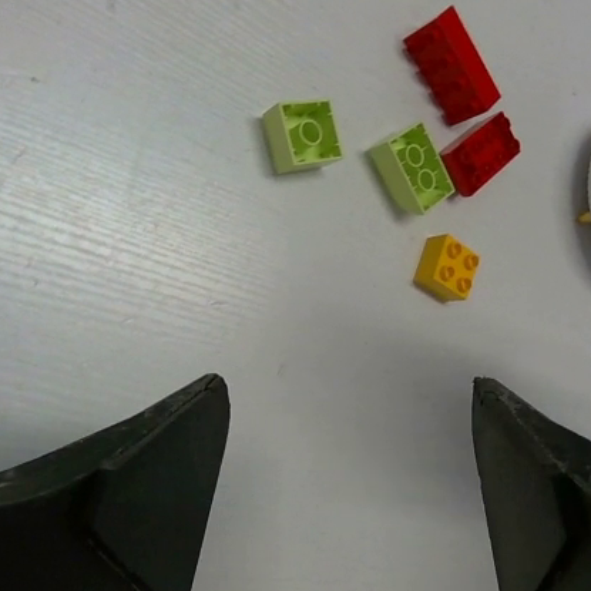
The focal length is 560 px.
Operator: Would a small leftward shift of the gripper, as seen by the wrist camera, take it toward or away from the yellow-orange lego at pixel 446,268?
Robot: Away from
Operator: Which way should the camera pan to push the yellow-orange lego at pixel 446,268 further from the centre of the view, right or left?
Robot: Left
